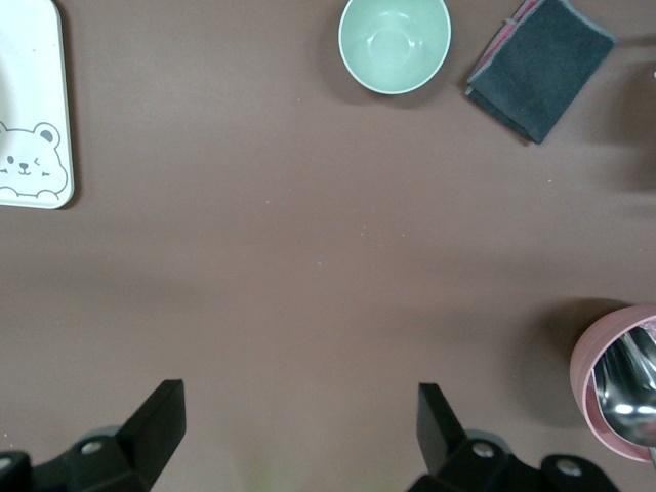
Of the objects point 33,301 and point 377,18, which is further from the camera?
point 33,301

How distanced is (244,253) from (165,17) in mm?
306

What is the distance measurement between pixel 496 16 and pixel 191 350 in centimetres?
58.6

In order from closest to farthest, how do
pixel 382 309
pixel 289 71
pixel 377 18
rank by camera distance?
pixel 377 18, pixel 289 71, pixel 382 309

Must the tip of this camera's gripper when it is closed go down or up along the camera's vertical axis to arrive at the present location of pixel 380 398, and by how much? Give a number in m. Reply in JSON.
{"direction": "down", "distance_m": 0.157}

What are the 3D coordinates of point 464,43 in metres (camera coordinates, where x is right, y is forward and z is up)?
(0.160, 0.469, 0.244)

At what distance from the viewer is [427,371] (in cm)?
55.8

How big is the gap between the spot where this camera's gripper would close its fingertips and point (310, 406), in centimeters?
45.0

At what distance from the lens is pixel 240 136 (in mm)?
503

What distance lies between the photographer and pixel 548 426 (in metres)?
0.57

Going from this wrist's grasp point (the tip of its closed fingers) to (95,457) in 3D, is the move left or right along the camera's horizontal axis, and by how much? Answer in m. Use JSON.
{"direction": "left", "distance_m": 0.050}

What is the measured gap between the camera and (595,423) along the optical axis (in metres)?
0.48

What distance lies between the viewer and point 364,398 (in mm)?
571

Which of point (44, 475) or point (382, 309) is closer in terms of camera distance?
point (44, 475)

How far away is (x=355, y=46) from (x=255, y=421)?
52.9 centimetres

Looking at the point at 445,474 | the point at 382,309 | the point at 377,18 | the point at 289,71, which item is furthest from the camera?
the point at 382,309

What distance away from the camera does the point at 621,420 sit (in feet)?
1.59

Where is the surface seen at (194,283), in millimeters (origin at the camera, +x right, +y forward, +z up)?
(-189, 548, -49)

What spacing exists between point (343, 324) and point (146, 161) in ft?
1.12

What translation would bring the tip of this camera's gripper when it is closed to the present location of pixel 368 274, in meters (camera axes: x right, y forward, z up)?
(0.061, 0.369, 0.024)

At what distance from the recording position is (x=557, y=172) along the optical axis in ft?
1.62

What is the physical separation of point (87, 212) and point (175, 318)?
186 millimetres

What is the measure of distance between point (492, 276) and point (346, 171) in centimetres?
23.7

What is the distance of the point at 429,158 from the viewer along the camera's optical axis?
0.50m

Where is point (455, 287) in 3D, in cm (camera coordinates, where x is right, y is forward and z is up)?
(16.7, 53.0, -5.3)

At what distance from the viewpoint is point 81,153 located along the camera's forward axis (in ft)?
1.70

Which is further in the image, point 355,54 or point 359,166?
point 359,166
